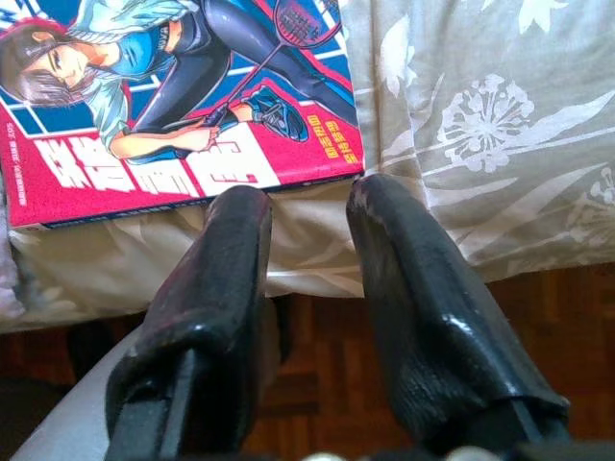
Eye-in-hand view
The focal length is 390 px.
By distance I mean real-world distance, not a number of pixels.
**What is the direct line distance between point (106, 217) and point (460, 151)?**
223 millimetres

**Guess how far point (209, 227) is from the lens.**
76 millimetres

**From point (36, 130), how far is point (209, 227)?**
211 millimetres

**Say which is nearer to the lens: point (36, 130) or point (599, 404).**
point (36, 130)

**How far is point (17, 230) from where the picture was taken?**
237 millimetres

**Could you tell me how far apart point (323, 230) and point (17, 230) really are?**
189 millimetres

